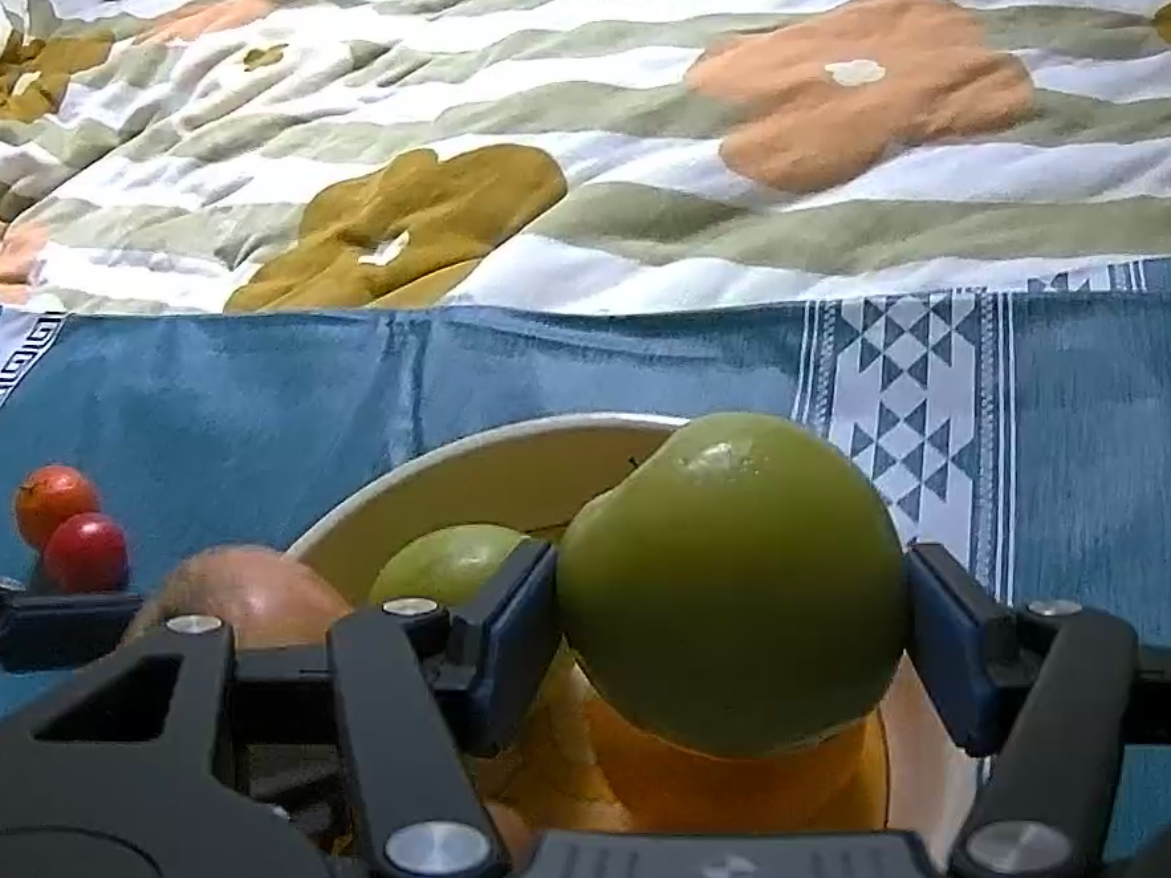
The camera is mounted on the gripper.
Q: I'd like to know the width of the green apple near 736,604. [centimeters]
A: 4.5 cm
